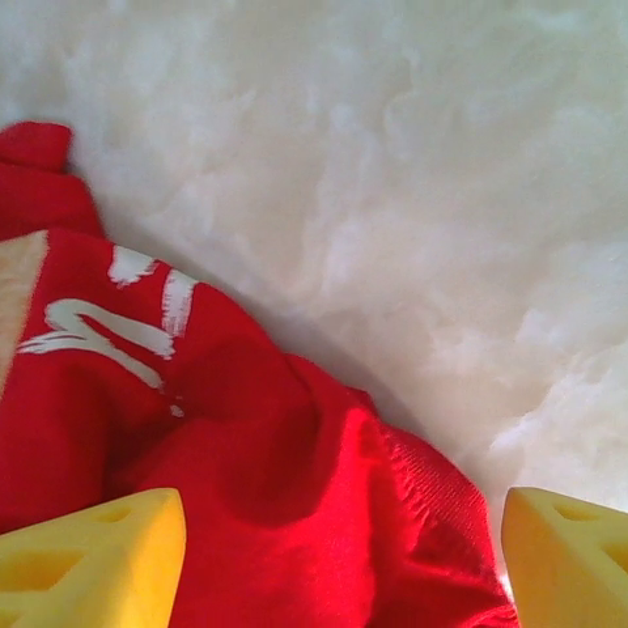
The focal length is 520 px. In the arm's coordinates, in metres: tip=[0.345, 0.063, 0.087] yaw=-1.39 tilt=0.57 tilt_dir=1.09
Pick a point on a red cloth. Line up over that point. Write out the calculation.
Red cloth: pixel (327, 520)
Going straight down, the gripper lands at: (454, 406)
Error right in the image ≈ -0.019 m
Error up in the image ≈ -0.019 m
Image right, in the arm's axes = (cos(yaw), sin(yaw)) = (cos(-1.39), sin(-1.39)) = (0.180, -0.984)
Image up, in the arm's axes = (-sin(yaw), cos(yaw)) = (0.984, 0.180)
Move = error right × image right + error up × image up = -0.019 × (0.180, -0.984) + (-0.019) × (0.984, 0.180) = (-0.022, 0.015) m
Target = tip + move = (0.345, 0.063) + (-0.022, 0.015) = (0.323, 0.078) m
Length of the move = √((-0.022)² + 0.015²) = 0.027 m
Lined up before the move (within 0.02 m)? 0.027 ≥ 0.02, so no
